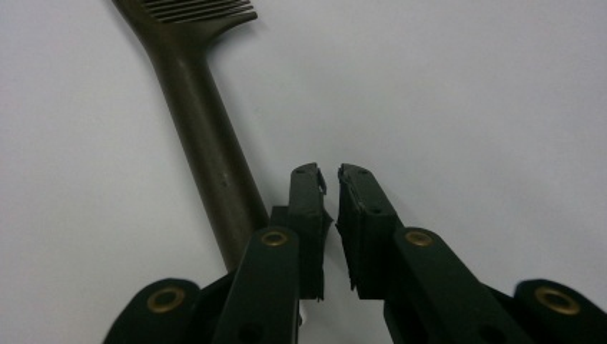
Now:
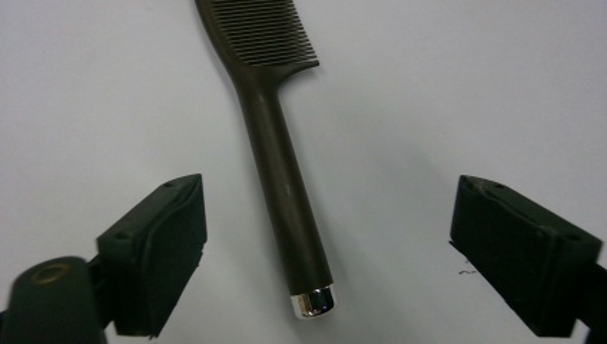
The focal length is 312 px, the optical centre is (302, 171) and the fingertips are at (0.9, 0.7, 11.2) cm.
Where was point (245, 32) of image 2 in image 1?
out of view
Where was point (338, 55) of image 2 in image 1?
[283, 4]
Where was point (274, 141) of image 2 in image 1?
[203, 115]
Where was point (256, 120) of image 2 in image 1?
[178, 91]
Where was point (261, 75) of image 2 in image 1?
[179, 34]
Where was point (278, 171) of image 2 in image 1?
[212, 155]
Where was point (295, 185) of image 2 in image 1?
[236, 171]
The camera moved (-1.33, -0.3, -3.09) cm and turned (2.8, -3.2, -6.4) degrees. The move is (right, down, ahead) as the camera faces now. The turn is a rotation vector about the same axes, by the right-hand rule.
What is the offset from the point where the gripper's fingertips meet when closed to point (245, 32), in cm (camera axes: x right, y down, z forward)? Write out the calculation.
Match in image 1: out of view, so can't triangulate
Depth ≈ 15.8 cm
Right of the camera = (x − centre x) × depth / focal length = (245 − 302) × 15.8 / 312 = -2.9 cm
Down from the camera = (y − centre y) × depth / focal length = (32 − 171) × 15.8 / 312 = -7.0 cm
From the fingertips = (right, down, depth) − fingertips = (-2.9, -7.0, 15.8) − (0.9, 0.7, 11.2) = (-3.8, -7.7, 4.6) cm
Between the fingers? no
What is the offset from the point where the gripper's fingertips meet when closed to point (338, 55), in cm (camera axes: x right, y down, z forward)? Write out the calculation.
Match in image 1: (283, 4)
Lens distortion: small
Without the rotation = (283, 4) rotated by (-2.8, 3.2, 6.4) degrees = (318, 23)
Shift in y = 23 − 55 = -32 px
Pixels from centre = 23 − 171 = -148 px
Depth = (focal length × move down − pixels from centre × move ahead) / shift = (312 × (-0.3) − (-148) × (-3.09)) / (-32) = (-93.6 − 457.32) / (-32) = -550.92 / (-32) = 17.2 cm
Right of the camera = (x − centre x) × depth / focal length = (338 − 302) × 17.2 / 312 = 2.0 cm
Down from the camera = (y − centre y) × depth / focal length = (55 − 171) × 17.2 / 312 = -6.4 cm
From the fingertips = (right, down, depth) − fingertips = (2.0, -6.4, 17.2) − (0.9, 0.7, 11.2) = (1.1, -7.1, 6.0) cm
Between the fingers? no
